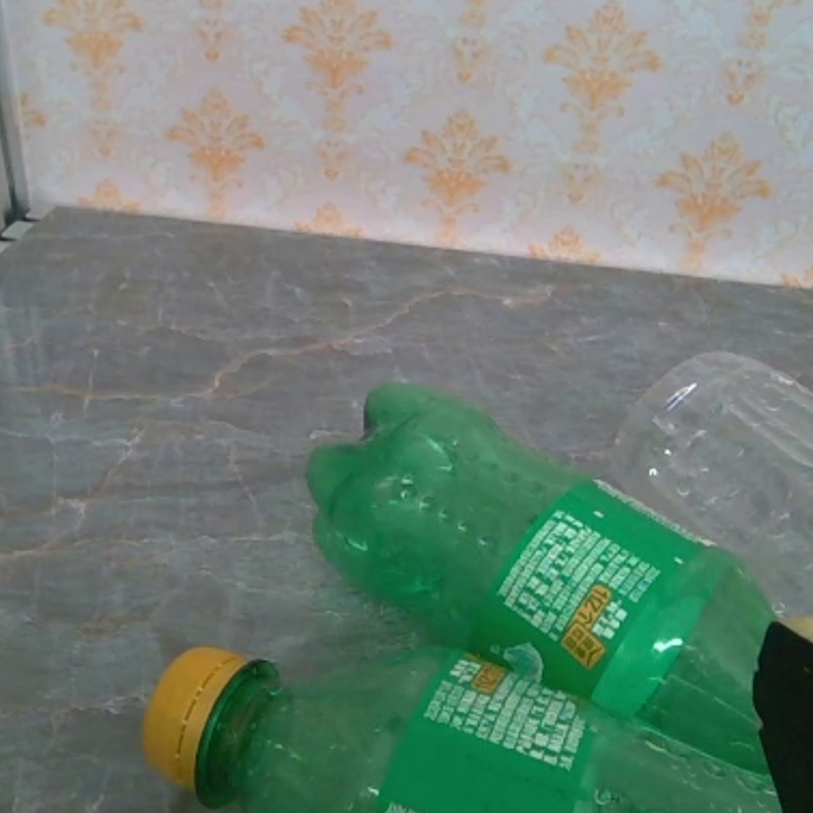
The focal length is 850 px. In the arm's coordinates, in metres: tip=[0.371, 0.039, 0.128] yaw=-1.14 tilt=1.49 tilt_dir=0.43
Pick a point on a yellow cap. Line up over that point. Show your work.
Yellow cap: at (190, 715)
Where the gripper would land: below the image
Gap right in the image ≈ -0.026 m
Gap up in the image ≈ 0.052 m
Image right, in the arm's axes = (cos(yaw), sin(yaw)) = (cos(-1.14), sin(-1.14)) = (0.418, -0.909)
Image up, in the arm's axes = (-sin(yaw), cos(yaw)) = (0.909, 0.418)
Move = gap right × image right + gap up × image up = -0.026 × (0.418, -0.909) + 0.052 × (0.909, 0.418) = (0.036, 0.045) m
Target = tip + move = (0.371, 0.039) + (0.036, 0.045) = (0.407, 0.084) m
Length of the move = √(0.036² + 0.045²) = 0.058 m
Already lined up (within 0.02 m)? 0.058 ≥ 0.02, so no
